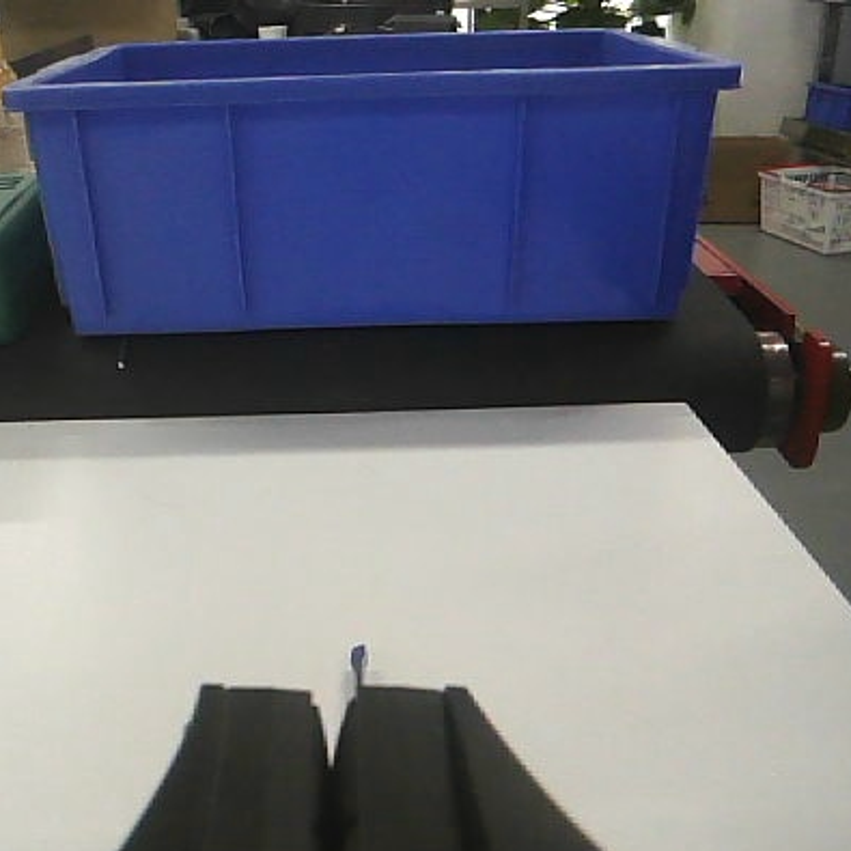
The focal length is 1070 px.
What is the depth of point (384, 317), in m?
0.763
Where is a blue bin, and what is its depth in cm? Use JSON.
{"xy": [481, 177], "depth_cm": 71.4}
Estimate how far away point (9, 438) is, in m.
0.715
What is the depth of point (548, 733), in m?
0.433
